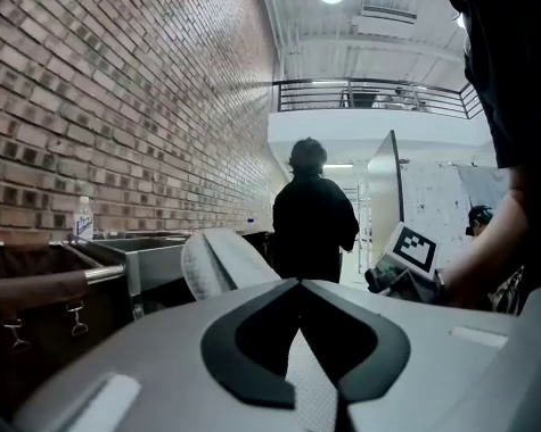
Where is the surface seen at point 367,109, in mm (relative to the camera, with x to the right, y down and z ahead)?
(1677, -1891, 2398)

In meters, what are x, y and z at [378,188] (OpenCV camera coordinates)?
(1.127, -0.280, 1.563)

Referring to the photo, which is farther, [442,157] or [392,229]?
[442,157]

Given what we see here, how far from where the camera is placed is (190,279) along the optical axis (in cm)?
19.7

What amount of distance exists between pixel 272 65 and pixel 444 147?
3.952m

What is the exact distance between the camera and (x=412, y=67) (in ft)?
9.162

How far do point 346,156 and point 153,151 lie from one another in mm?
3436

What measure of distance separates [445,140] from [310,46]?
3867 mm

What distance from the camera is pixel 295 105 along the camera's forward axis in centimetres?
299.7

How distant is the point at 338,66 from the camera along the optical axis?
338.4cm

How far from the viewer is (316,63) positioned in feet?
11.153

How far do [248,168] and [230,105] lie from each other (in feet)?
2.592

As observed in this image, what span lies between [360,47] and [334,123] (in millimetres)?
2945

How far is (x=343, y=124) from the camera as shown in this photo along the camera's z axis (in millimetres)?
2514

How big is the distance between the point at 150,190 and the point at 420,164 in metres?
2.710

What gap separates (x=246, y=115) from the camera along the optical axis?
1.908 meters

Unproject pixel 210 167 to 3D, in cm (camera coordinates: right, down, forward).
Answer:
(-48.0, -37.1, 130.7)

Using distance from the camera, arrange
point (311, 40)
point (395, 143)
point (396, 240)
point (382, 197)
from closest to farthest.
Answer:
point (396, 240) < point (395, 143) < point (382, 197) < point (311, 40)

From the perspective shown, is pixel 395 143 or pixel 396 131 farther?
pixel 396 131

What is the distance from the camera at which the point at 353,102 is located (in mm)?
2606

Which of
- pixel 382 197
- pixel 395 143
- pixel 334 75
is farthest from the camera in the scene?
pixel 334 75

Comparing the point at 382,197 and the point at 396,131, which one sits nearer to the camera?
the point at 382,197

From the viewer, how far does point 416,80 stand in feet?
10.098
